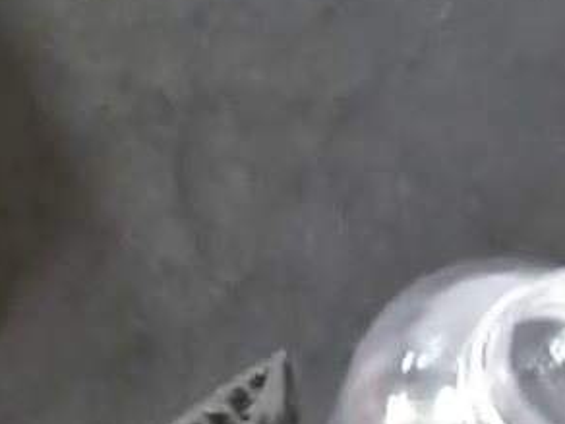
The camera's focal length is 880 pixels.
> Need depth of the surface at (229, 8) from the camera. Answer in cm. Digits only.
22.6
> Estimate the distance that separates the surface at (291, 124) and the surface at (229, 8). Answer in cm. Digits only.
3.5
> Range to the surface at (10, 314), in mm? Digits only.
195
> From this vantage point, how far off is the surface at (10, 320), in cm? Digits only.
19.5
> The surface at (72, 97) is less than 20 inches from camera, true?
Yes
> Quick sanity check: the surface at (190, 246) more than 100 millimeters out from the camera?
Yes
